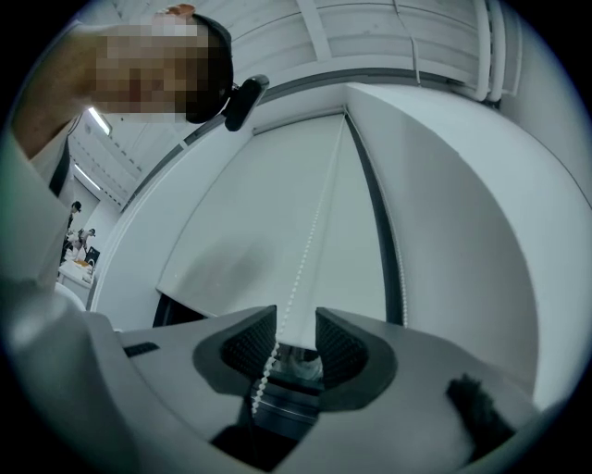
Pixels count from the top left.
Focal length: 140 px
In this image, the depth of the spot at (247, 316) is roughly eight centimetres.
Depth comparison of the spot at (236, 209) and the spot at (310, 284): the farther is the spot at (236, 209).
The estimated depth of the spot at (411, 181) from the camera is seventeen centimetres.
